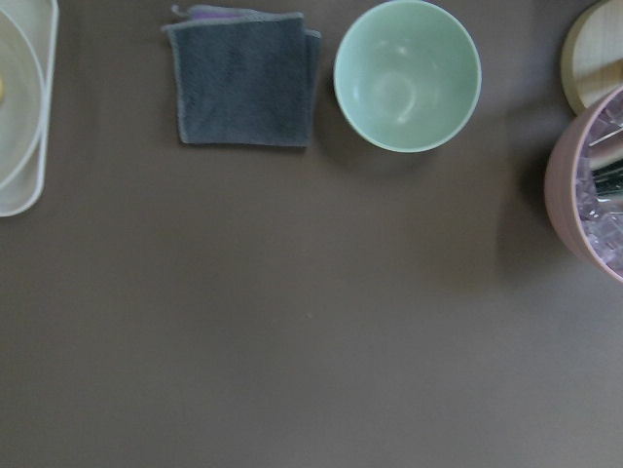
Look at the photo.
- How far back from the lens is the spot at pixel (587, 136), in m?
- Maybe 0.423 metres.
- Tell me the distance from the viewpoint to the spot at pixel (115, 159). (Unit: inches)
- Maybe 16.8 inches.
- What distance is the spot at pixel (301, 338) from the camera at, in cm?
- Close to 45.6 centimetres.
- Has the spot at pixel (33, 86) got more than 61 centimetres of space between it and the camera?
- No.
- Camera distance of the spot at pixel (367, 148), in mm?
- 456 millimetres, roughly.
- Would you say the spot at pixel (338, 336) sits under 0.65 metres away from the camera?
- Yes.
